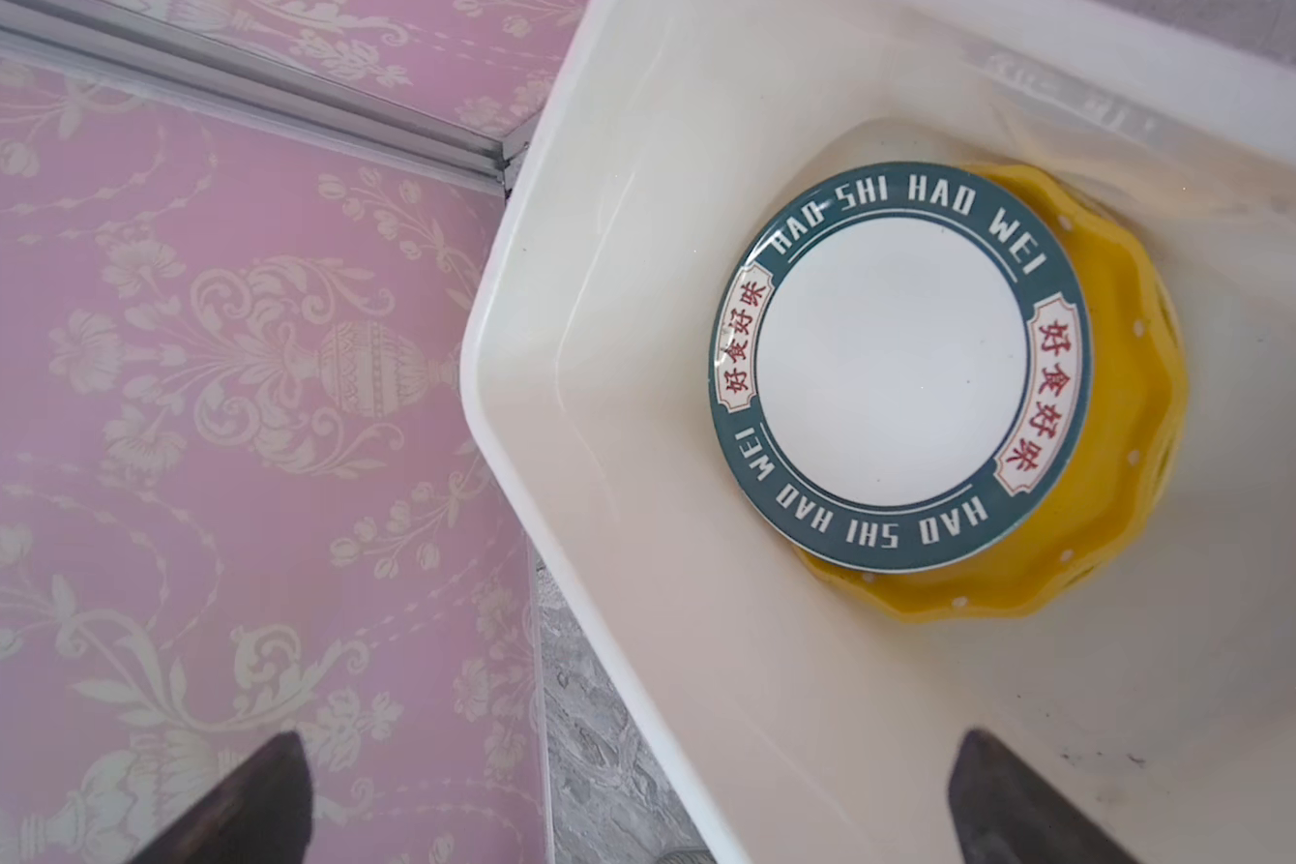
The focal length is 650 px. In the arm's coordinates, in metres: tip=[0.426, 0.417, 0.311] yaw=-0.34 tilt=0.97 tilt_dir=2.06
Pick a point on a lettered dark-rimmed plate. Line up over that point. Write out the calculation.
Lettered dark-rimmed plate: at (893, 365)
Where the gripper would land: (1064, 586)
Offset right in the image ≈ -0.065 m
Offset up in the image ≈ 0.091 m
Image right, in the arm's axes = (cos(yaw), sin(yaw)) = (cos(-0.34), sin(-0.34)) = (0.943, -0.333)
Image up, in the arm's axes = (-sin(yaw), cos(yaw)) = (0.333, 0.943)
Move = offset right × image right + offset up × image up = -0.065 × (0.943, -0.333) + 0.091 × (0.333, 0.943) = (-0.031, 0.107) m
New position = tip + move = (0.426, 0.417) + (-0.031, 0.107) = (0.395, 0.524) m
Length of the move = √((-0.031)² + 0.107²) = 0.111 m
Already lined up (within 0.02 m)? 0.111 ≥ 0.02, so no
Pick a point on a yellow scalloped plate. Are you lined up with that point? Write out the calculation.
Yellow scalloped plate: at (1120, 454)
Where the gripper would land: (1064, 586)
Offset right in the image ≈ 0.021 m
Offset up in the image ≈ 0.049 m
Image right, in the arm's axes = (cos(yaw), sin(yaw)) = (cos(-0.34), sin(-0.34)) = (0.943, -0.333)
Image up, in the arm's axes = (-sin(yaw), cos(yaw)) = (0.333, 0.943)
Move = offset right × image right + offset up × image up = 0.021 × (0.943, -0.333) + 0.049 × (0.333, 0.943) = (0.036, 0.039) m
New position = tip + move = (0.426, 0.417) + (0.036, 0.039) = (0.462, 0.456) m
Length of the move = √(0.036² + 0.039²) = 0.053 m
Lined up (within 0.02 m)? 0.053 ≥ 0.02, so no
